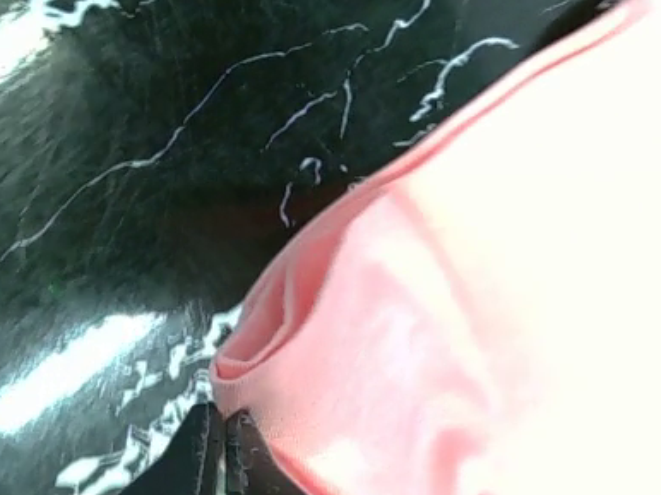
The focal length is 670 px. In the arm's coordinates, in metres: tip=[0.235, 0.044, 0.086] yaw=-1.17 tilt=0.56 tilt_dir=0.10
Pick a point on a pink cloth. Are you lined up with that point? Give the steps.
Pink cloth: pixel (514, 345)
Where the gripper would land: (183, 323)
Error right in the image ≈ 0.122 m
Error up in the image ≈ -0.012 m
Image right, in the arm's axes = (cos(yaw), sin(yaw)) = (cos(-1.17), sin(-1.17)) = (0.390, -0.921)
Image up, in the arm's axes = (-sin(yaw), cos(yaw)) = (0.921, 0.390)
Move = error right × image right + error up × image up = 0.122 × (0.390, -0.921) + (-0.012) × (0.921, 0.390) = (0.037, -0.117) m
Target = tip + move = (0.235, 0.044) + (0.037, -0.117) = (0.272, -0.073) m
Length of the move = √(0.037² + (-0.117)²) = 0.123 m
Lined up (within 0.02 m)? 0.123 ≥ 0.02, so no
